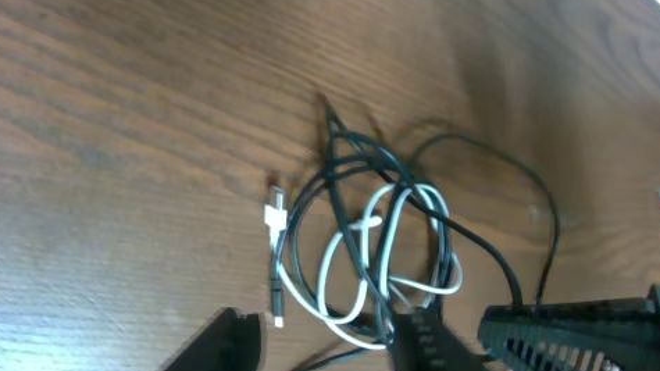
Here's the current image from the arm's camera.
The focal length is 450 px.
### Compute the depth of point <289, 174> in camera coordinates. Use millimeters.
About 306 mm

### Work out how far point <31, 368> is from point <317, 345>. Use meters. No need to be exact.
About 0.17 m

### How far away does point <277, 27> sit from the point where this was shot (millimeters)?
About 295 mm

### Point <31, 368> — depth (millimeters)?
About 233 mm

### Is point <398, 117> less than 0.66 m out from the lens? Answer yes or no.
Yes

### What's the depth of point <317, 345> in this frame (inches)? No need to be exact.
About 13 in

